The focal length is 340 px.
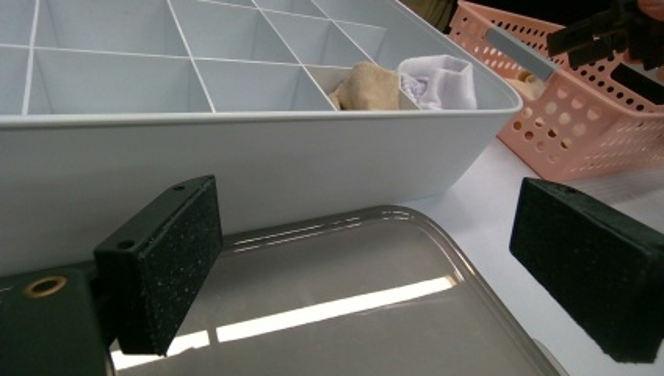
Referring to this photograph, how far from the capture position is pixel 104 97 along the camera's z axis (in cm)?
16.3

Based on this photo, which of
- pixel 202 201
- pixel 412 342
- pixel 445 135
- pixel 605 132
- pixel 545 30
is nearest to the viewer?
pixel 202 201

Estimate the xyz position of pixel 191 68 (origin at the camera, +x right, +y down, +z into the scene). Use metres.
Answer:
(-0.069, -0.059, 0.167)

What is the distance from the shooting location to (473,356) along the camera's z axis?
0.16 metres

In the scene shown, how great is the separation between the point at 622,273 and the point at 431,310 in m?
0.12

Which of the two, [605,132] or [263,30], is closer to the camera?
[263,30]

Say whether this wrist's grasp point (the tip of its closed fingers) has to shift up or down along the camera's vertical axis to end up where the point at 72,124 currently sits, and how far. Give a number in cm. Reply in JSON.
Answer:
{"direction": "up", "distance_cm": 2.4}

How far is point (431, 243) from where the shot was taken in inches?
7.96

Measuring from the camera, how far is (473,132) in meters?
0.19

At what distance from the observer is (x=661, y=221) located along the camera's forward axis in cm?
32.2

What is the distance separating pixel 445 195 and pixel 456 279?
0.08m

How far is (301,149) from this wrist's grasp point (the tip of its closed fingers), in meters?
0.04

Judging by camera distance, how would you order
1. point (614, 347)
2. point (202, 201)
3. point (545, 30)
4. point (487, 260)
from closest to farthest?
point (614, 347) < point (202, 201) < point (487, 260) < point (545, 30)

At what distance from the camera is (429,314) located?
0.555 ft

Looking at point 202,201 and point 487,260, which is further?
point 487,260

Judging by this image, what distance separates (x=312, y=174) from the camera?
154 millimetres

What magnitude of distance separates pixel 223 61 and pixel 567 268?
17.2 centimetres

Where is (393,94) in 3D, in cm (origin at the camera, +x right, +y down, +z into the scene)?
(3.9, -5.8, 21.2)

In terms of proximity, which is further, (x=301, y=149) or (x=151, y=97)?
(x=151, y=97)

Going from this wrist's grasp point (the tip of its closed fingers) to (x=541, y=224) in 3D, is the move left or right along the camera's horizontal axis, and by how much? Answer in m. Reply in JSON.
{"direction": "right", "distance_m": 0.042}

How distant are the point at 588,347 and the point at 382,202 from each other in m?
0.14

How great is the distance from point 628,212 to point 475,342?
0.863 ft

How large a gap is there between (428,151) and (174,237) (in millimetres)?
142

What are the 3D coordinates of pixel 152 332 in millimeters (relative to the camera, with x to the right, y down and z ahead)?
(-34, 28, 64)

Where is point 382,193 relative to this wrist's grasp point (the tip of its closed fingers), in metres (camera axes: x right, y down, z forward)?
(0.020, -0.004, 0.087)

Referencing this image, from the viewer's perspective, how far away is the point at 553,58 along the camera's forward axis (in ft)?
1.62

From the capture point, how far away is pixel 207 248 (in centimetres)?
9.1
